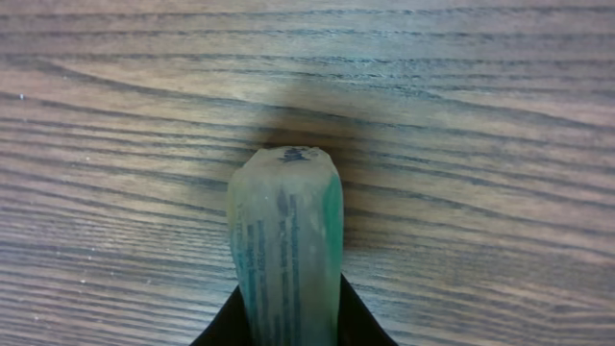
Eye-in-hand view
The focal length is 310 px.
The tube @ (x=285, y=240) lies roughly 1.3 inches from the fingertips.
